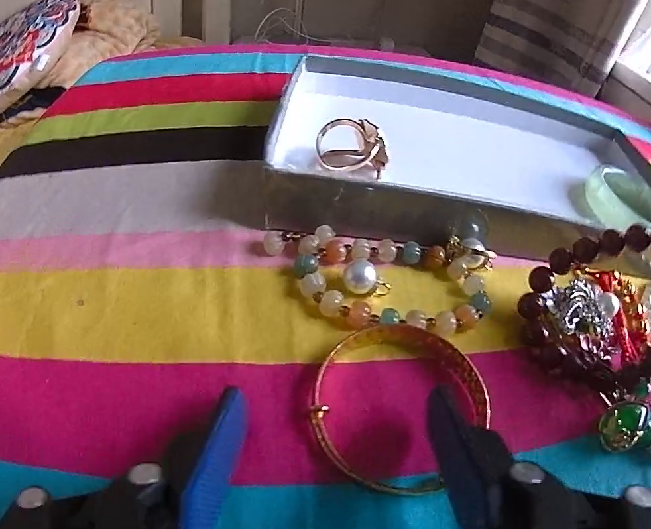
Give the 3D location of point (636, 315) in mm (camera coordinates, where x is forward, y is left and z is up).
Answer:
(168, -162, -23)

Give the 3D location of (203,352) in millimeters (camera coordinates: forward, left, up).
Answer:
(140, 44, -31)

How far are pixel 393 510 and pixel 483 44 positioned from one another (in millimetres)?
963

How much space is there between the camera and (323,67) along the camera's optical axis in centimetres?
28.8

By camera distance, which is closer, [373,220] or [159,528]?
[159,528]

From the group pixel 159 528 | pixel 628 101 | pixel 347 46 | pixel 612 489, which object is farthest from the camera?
pixel 347 46

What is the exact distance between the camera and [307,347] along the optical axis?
0.146 meters

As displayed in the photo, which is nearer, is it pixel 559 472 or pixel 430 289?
pixel 559 472

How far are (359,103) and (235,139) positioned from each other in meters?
0.104

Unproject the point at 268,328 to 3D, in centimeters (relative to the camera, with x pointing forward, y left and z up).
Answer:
(15.0, 2.1, -2.4)

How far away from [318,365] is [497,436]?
0.071 meters

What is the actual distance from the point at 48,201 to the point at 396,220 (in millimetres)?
191

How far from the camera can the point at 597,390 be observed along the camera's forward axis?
13.9 cm

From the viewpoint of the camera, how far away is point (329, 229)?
180mm

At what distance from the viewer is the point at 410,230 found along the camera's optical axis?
18.3 cm

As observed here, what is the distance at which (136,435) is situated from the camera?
0.115 m

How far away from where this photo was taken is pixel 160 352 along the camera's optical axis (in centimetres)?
13.8

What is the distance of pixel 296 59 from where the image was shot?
1.213ft

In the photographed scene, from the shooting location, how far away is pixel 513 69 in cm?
75.6

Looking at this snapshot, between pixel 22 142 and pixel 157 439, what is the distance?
0.878ft

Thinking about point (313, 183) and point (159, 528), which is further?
point (313, 183)

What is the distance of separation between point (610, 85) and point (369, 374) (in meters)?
0.796

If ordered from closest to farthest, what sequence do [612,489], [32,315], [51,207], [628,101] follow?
[612,489], [32,315], [51,207], [628,101]
